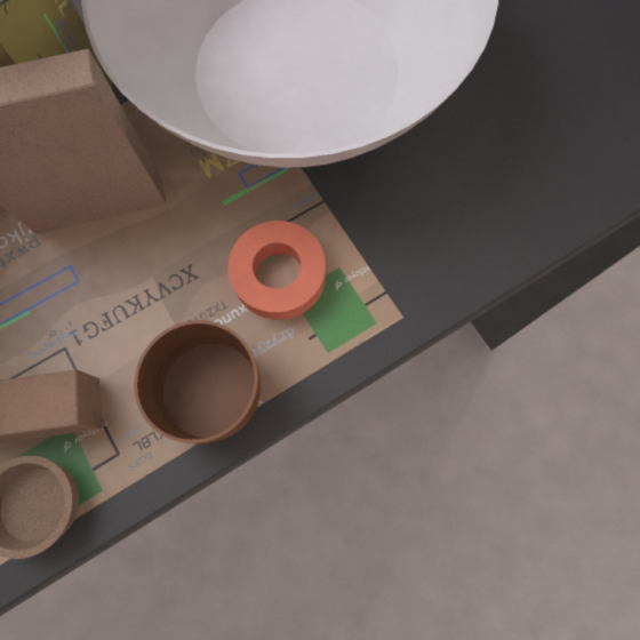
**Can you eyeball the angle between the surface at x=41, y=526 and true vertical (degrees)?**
90°

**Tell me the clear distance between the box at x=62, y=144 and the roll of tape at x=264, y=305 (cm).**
7 cm

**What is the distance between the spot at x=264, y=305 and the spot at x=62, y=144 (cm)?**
15 cm

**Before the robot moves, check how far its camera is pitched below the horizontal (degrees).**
75°

